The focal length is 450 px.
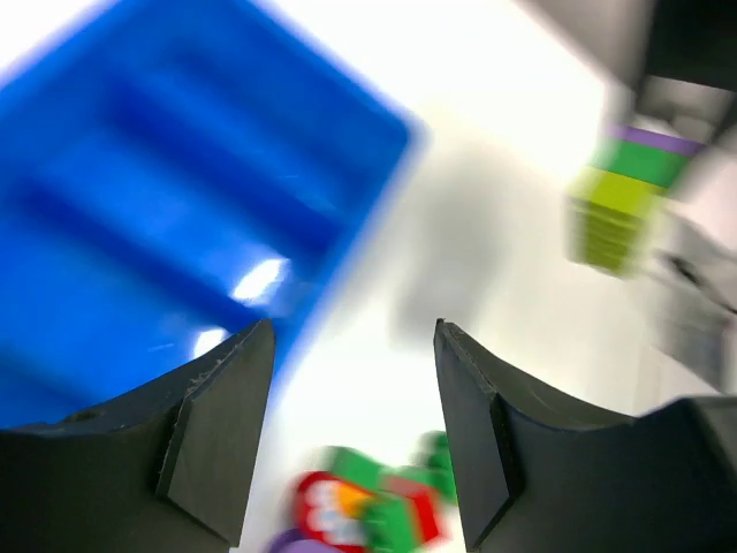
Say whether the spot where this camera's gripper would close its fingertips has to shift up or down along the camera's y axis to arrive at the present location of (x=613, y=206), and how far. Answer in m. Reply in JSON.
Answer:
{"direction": "up", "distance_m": 0.052}

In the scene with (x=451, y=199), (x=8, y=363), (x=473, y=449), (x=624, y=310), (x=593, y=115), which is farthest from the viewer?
(x=593, y=115)

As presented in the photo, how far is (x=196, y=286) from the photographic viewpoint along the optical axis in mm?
293

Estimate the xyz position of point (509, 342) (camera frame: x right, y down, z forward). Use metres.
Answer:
(0.125, 0.060, 0.413)

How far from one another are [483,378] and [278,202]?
0.874ft

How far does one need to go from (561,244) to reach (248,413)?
16.96 inches

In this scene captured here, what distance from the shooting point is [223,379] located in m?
0.103

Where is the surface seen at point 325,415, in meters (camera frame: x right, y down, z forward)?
(-0.034, 0.100, 0.326)

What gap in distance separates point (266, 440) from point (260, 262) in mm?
125

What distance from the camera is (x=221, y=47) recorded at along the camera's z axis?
34.7cm

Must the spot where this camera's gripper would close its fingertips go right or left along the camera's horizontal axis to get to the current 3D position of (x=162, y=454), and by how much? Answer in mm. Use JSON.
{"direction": "left", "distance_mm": 28}

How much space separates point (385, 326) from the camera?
1.199ft

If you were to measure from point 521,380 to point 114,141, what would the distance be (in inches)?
12.72

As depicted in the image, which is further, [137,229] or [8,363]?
[137,229]

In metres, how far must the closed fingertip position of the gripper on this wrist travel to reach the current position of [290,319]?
0.129

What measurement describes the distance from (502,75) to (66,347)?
19.50 inches

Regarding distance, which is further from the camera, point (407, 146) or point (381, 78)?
point (381, 78)

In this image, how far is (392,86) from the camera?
17.23 inches

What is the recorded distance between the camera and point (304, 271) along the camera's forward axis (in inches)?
13.50

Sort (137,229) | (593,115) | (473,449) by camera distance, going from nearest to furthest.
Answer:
(473,449), (137,229), (593,115)

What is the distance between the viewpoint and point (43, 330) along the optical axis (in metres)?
0.264

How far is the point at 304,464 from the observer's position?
0.311 m

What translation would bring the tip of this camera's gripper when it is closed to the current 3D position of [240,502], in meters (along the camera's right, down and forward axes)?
(-0.028, 0.040, -0.033)

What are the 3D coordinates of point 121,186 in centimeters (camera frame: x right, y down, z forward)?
(-17.1, -6.2, 30.4)

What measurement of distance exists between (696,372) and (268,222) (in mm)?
500

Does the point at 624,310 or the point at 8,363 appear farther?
the point at 624,310

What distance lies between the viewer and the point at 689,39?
0.233 m
